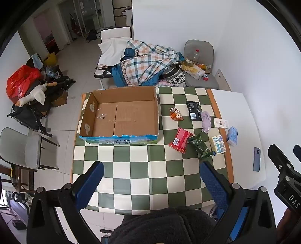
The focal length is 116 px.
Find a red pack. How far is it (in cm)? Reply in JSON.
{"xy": [180, 140], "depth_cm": 50.1}
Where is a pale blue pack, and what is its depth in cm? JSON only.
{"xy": [232, 135], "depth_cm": 50.3}
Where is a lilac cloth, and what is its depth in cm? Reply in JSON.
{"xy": [206, 121], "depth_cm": 53.4}
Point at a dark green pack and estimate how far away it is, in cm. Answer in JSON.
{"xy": [201, 147], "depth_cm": 47.9}
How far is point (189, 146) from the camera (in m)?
0.518
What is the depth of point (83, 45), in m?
2.348
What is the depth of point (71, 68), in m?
1.859
